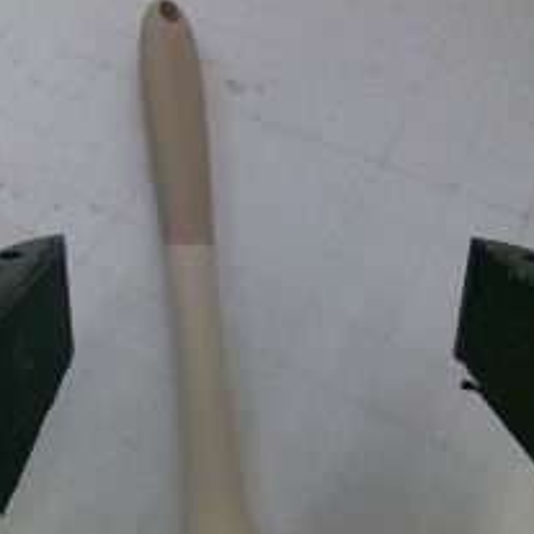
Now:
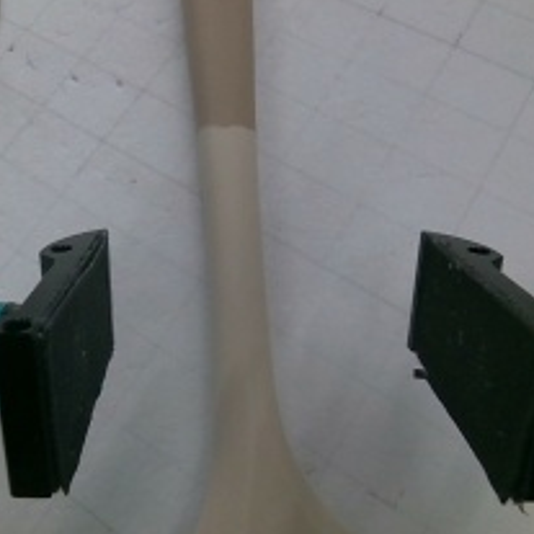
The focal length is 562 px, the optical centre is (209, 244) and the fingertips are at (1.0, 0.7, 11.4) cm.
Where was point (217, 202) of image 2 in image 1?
[184, 310]
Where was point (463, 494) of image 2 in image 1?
out of view
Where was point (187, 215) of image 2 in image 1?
[157, 324]
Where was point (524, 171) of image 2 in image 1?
[449, 268]
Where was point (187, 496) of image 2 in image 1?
out of view
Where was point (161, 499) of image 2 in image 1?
out of view
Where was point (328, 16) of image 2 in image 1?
[273, 144]
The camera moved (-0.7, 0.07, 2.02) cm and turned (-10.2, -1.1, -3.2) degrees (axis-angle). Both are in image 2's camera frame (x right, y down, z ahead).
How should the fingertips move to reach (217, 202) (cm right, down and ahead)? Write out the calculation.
In image 1: (184, 310)
Lens distortion: small
With the camera's turn undone = (184, 310) rotated by (10.2, 1.1, 3.2) degrees = (194, 208)
Shift in x = 194 - 217 = -23 px
Pixels from centre = 194 - 209 = -15 px
Depth = (focal length * move right - pixels from centre * move ahead) / shift = (562 * (-0.7) - (-15) * 2.02) / (-23) = (-393.4 - (-30.3)) / (-23) = -363.1 / (-23) = 15.8 cm
Right of the camera = (x - centre x) * depth / focal length = (217 - 209) * 15.8 / 562 = 0.2 cm
Down from the camera = (y - centre y) * depth / focal length = (202 - 244) * 15.8 / 562 = -1.2 cm
Offset = (right, down, depth) - fingertips = (0.2, -1.2, 15.8) - (1.0, 0.7, 11.4) = (-0.8, -1.9, 4.4) cm
Would the fingertips close on that exact spot? no
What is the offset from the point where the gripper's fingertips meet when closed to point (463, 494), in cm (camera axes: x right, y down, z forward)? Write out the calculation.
In image 1: out of view, so can't triangulate
Depth by eye ~ 12.2 cm
Right of the camera = (x - centre x) * depth / focal length = (463 - 209) * 12.2 / 562 = 5.5 cm
Down from the camera = (y - centre y) * depth / focal length = (494 - 244) * 12.2 / 562 = 5.4 cm
Offset = (right, down, depth) - fingertips = (5.5, 5.4, 12.2) - (1.0, 0.7, 11.4) = (4.5, 4.7, 0.8) cm
Would the fingertips close on that exact spot? no
